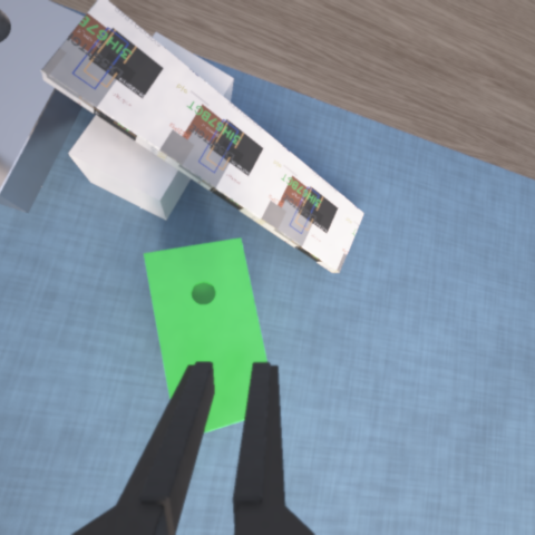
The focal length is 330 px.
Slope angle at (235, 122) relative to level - 18 degrees
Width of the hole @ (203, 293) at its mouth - 0.010 m
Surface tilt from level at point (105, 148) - 0 degrees
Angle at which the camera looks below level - 76 degrees
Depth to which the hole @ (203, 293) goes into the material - 0.005 m
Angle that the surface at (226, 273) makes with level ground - 0 degrees
